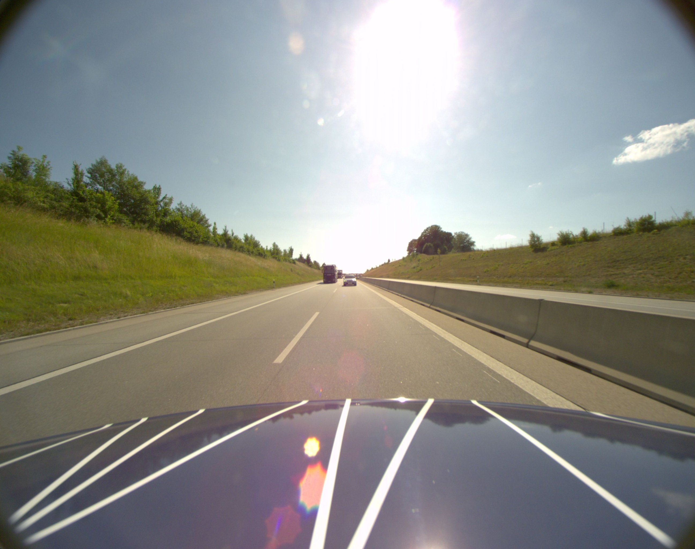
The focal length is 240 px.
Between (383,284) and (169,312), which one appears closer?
(169,312)

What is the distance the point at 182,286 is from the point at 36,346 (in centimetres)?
1187

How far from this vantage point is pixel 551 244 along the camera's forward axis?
35.4m

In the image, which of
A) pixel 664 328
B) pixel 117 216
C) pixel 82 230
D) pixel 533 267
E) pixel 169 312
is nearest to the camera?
pixel 664 328

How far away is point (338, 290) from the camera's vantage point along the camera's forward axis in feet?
82.8

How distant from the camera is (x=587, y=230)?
30.3 metres

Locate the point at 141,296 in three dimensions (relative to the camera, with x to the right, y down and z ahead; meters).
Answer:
(-11.41, 1.07, 13.46)

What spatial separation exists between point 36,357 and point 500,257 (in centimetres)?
5173

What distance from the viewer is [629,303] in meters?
12.2

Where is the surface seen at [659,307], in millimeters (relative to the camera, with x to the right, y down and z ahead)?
(13753, 1341, 10806)

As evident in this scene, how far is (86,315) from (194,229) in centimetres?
2563

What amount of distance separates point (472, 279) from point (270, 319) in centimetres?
3613

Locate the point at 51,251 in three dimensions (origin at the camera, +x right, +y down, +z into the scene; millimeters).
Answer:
(-15917, -1384, 13066)

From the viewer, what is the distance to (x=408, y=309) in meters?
11.4

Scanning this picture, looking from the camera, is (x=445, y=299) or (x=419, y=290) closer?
(x=445, y=299)

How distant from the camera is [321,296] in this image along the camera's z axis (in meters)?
18.6

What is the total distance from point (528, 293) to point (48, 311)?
2650cm

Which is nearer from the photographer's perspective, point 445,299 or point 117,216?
point 445,299

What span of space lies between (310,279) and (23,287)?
5807cm

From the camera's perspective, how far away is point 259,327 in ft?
26.8

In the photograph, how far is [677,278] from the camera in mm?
15535

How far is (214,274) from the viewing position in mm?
24362

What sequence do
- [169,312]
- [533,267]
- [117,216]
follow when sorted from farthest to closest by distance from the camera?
1. [533,267]
2. [117,216]
3. [169,312]
